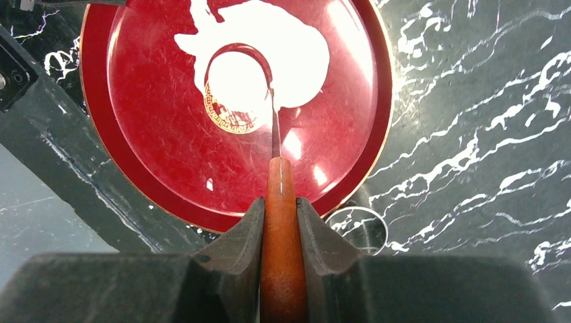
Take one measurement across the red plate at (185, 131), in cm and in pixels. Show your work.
Actual size ~ 30.0 cm
Edges: (91, 115), (390, 115)
Size in pixels = 390 - 91 = 299 px
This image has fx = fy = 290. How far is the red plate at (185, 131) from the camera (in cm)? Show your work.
Depth = focal length * actual size / size in pixels = 290 * 30.0 / 299 = 29.1 cm
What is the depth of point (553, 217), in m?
0.315
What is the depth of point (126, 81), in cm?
30.0
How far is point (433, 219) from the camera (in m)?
0.331
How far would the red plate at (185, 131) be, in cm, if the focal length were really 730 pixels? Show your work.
Depth = focal length * actual size / size in pixels = 730 * 30.0 / 299 = 73.2 cm
